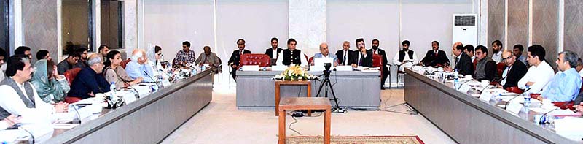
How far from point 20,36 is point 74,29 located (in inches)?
80.3

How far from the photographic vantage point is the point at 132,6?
12.3 metres

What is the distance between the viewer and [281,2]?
12.5 meters

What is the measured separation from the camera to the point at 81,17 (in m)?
10.3

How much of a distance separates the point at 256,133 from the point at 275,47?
489 cm

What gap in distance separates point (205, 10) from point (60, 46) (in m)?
3.95

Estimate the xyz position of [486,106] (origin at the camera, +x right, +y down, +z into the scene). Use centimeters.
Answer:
(159, 28, 471)

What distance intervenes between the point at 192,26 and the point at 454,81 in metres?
7.57

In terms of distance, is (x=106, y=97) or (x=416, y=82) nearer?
(x=106, y=97)

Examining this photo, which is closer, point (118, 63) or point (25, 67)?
point (25, 67)

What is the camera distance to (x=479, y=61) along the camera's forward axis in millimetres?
8133

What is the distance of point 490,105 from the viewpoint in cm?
460

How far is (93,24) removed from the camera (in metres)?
10.8

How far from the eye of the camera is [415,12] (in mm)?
12602

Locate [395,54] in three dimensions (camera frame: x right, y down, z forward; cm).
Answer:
(228, -38, 1270)

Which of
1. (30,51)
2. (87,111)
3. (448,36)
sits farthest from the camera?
(448,36)

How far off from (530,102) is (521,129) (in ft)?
1.66

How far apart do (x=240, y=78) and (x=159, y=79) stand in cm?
227

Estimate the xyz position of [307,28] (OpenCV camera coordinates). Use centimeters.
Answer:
(33, -91, 1204)

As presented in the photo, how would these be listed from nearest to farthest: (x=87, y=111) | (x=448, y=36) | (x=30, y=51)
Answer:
(x=87, y=111) < (x=30, y=51) < (x=448, y=36)

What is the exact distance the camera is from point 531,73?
20.5ft

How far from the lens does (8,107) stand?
4051 millimetres

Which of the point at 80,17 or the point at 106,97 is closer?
the point at 106,97
